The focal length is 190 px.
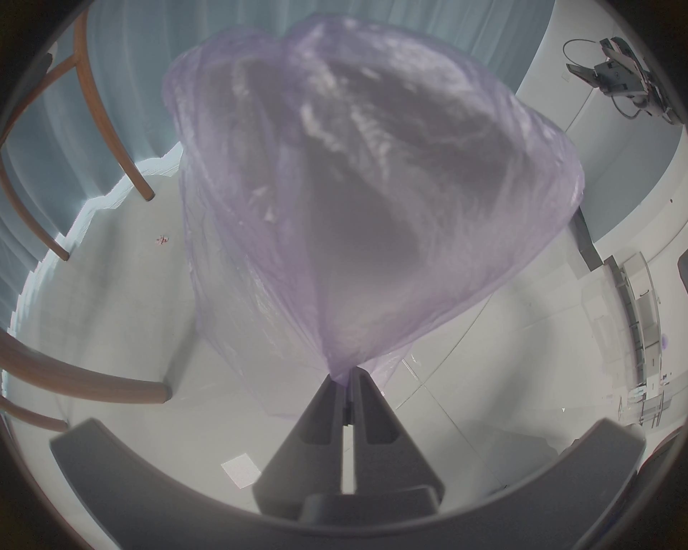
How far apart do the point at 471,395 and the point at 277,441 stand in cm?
27.6

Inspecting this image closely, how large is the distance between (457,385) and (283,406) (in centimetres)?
23.9

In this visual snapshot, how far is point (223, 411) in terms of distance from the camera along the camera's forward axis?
0.170 metres

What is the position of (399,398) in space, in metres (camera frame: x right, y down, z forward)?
(0.072, 0.158, 0.207)

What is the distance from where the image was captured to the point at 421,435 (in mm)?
186

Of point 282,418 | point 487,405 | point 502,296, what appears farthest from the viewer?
point 502,296

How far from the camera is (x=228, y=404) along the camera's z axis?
0.175m

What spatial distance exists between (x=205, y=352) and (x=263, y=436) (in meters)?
0.128

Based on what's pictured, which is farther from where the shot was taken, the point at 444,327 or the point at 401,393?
the point at 444,327

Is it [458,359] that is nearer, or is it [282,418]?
[282,418]

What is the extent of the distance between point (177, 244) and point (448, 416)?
0.513m

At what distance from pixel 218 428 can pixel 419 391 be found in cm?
26.2

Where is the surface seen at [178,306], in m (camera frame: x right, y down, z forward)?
(-0.241, 0.045, 0.215)

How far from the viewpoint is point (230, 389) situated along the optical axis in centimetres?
18.4

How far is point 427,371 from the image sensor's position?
226 mm

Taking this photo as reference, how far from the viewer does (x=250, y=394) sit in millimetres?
186

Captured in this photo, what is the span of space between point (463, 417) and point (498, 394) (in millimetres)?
83

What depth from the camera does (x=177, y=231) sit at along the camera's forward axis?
0.879 feet

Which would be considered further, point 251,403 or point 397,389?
point 397,389

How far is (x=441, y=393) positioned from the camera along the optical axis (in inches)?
8.40

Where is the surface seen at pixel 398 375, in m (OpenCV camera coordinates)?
(0.072, 0.132, 0.220)

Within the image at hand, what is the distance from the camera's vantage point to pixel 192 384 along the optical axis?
17.5 cm

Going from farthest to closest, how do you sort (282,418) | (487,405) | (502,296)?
1. (502,296)
2. (487,405)
3. (282,418)
